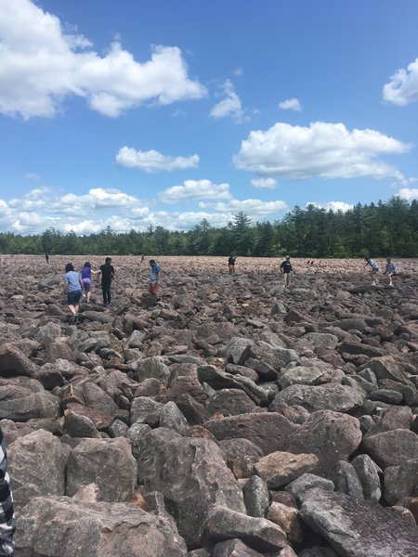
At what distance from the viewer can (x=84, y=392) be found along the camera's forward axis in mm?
6820

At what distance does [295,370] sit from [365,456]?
288 centimetres

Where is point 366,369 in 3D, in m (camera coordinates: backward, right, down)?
(-9.01, 3.01, 1.73)

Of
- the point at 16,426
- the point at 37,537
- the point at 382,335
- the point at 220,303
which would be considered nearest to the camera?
the point at 37,537

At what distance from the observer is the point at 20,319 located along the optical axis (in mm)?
13680

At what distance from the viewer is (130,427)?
6.05 metres

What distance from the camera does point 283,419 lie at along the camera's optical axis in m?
5.97

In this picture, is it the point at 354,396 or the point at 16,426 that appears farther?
the point at 354,396

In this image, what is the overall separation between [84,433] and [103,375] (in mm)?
2086

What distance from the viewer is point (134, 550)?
3533mm

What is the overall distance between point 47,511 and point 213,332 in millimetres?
8615

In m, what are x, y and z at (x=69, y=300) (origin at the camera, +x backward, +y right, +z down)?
(-14.45, -4.29, 0.67)

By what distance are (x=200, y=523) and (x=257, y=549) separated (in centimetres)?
64

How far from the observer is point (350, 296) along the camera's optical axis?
74.3ft

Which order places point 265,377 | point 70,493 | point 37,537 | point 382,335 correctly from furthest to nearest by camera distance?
point 382,335
point 265,377
point 70,493
point 37,537

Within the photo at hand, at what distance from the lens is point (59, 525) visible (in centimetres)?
366

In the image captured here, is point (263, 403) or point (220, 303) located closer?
point (263, 403)

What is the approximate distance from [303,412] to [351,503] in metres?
2.20

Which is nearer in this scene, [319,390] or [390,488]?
[390,488]

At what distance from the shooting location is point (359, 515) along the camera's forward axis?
169 inches

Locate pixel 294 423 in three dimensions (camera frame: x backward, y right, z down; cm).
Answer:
(-619, 113, 191)

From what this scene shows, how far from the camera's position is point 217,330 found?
12.4m

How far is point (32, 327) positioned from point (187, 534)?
9224mm
